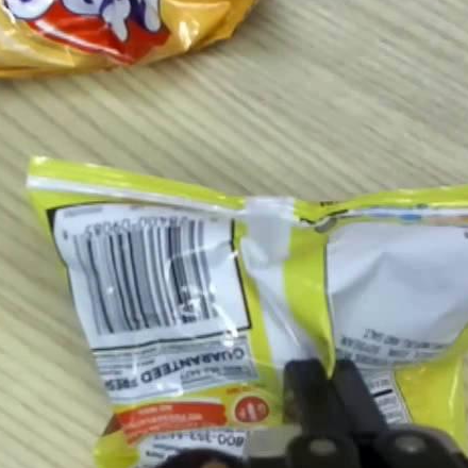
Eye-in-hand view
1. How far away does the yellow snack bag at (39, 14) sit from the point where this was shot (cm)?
21.1 centimetres.
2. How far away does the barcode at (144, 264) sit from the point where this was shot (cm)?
17.3 centimetres.
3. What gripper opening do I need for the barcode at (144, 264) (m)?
0.028 metres.
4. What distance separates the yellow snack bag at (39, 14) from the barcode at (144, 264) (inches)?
3.4 inches.
